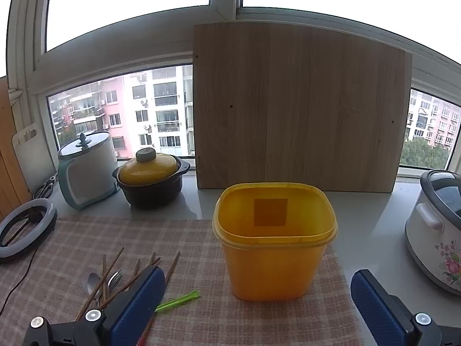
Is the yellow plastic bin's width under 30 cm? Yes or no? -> yes
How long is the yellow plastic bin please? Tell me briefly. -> Best guess, 16.9 cm.
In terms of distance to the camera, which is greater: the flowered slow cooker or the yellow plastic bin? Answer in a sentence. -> The farther one is the flowered slow cooker.
